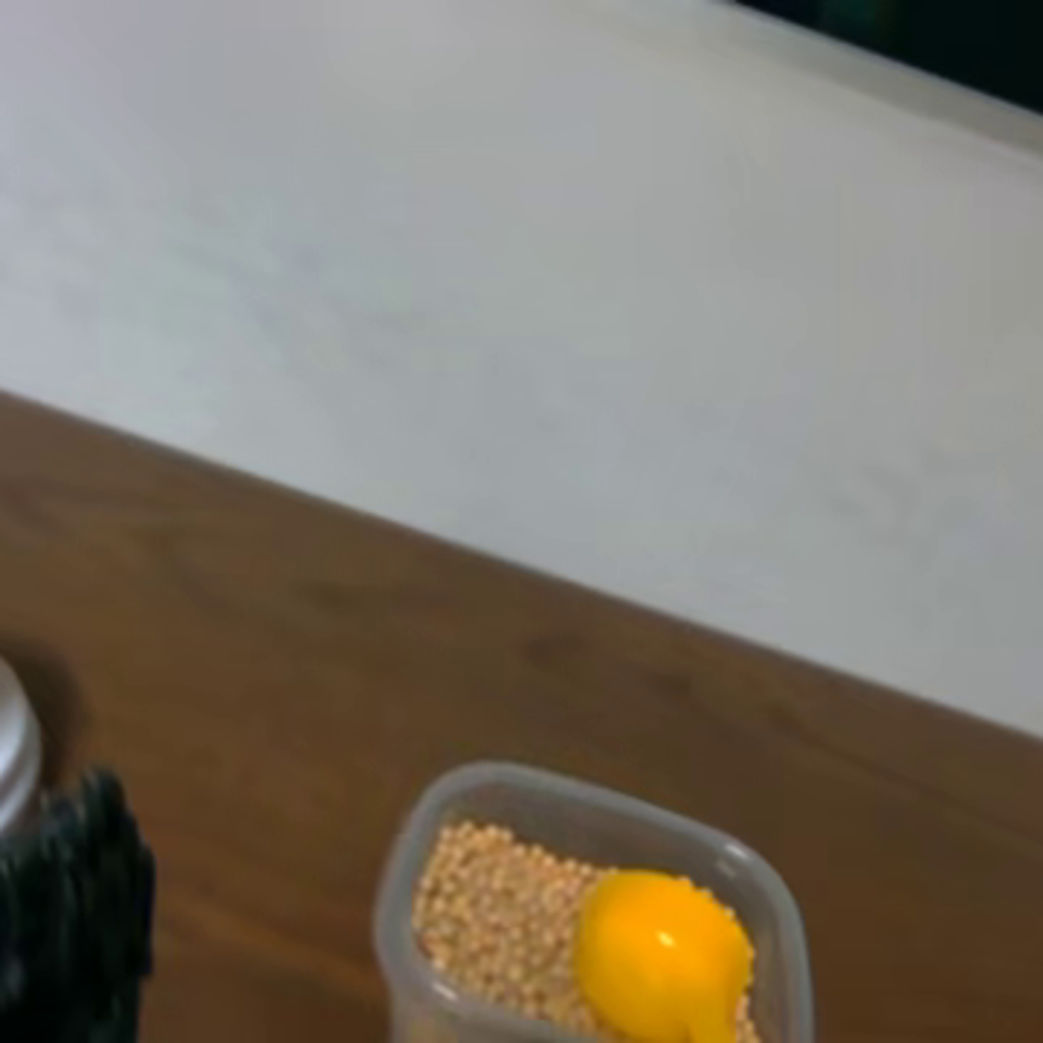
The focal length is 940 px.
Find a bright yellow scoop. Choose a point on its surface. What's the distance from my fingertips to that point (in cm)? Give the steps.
Where the fingertips would meet: at (585, 861), depth ~ 9.5 cm
Bright yellow scoop: at (664, 945), depth ~ 33.9 cm
Ahead = object depth - fingertip depth = 33.9 - 9.5 = 24.4 cm
Right of the fingertips ~ 2.8 cm
Down from the fingertips ~ 12.0 cm
Straight-line distance = sqrt(ahead**2 + right**2 + down**2) = sqrt(24.4**2 + 2.8**2 + 12.0**2) = 27.3 cm
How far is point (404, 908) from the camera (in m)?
0.317
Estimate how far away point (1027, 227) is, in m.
0.551
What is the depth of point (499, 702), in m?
0.533
